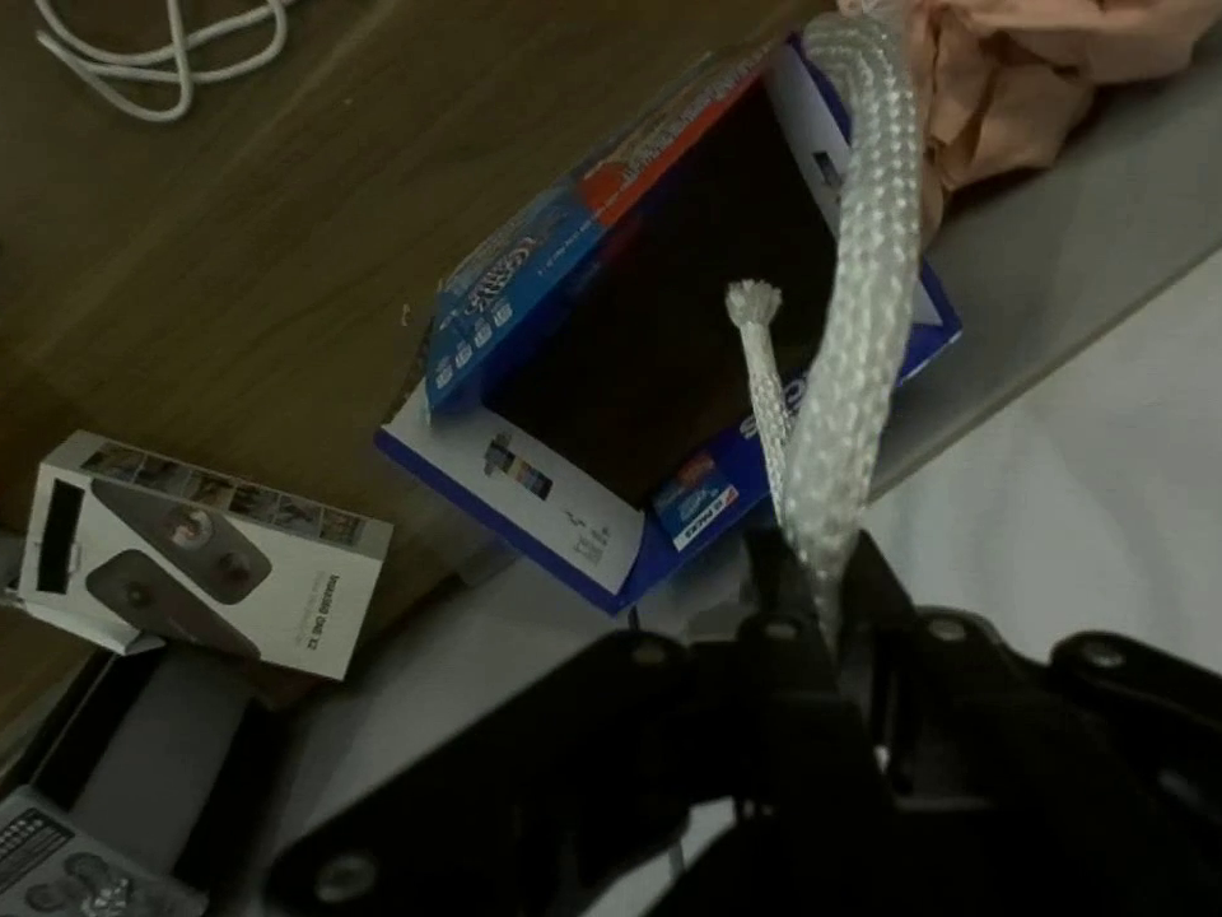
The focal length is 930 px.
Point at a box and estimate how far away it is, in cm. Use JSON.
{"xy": [176, 552], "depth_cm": 64.9}
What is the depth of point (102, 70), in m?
0.575
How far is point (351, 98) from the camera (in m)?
0.599
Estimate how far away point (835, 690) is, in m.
0.109
